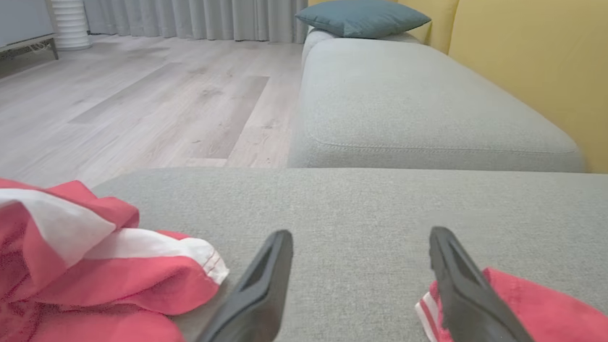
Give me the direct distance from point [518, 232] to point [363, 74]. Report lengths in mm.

701

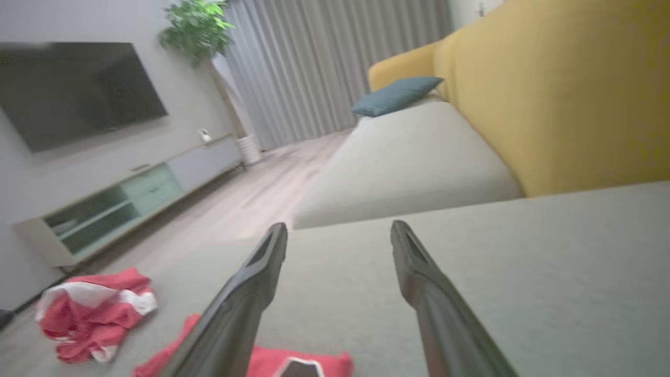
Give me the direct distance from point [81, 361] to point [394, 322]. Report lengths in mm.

457

